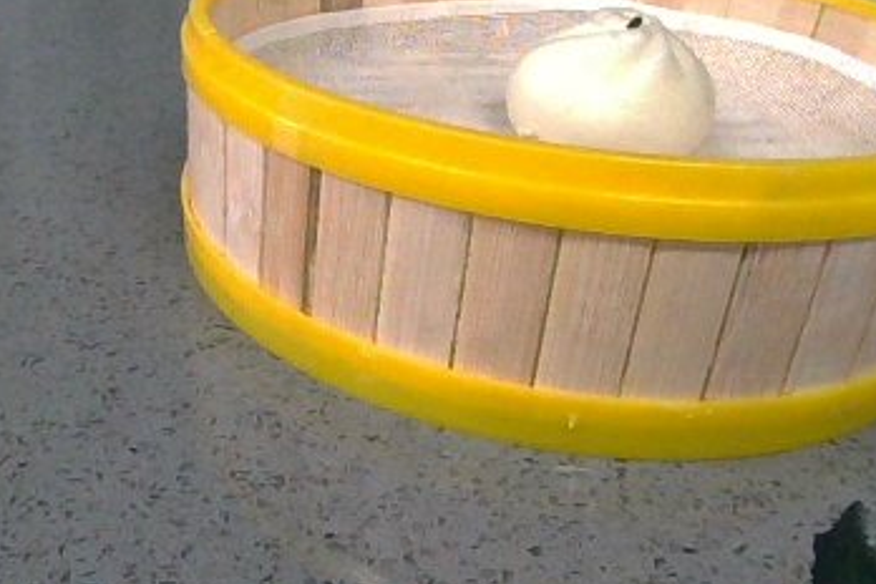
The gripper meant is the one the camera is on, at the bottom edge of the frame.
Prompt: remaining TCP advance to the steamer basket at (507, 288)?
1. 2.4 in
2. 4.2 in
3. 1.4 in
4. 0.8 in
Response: 2

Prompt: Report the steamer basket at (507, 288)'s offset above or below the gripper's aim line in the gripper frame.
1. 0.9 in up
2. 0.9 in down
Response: 2

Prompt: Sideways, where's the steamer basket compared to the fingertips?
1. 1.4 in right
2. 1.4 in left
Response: 1

